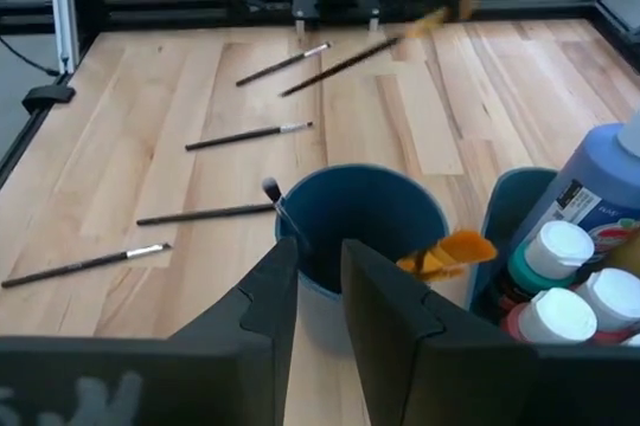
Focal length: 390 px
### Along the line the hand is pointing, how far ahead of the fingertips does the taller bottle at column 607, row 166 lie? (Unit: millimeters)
About 92 millimeters along the axis.

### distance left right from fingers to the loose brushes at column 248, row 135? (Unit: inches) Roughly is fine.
Estimate: 2 inches to the left.

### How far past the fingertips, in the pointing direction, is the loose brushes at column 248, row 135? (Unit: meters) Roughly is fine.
Close to 0.33 meters.

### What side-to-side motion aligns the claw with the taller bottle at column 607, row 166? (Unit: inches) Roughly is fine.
Just about 6 inches to the right.

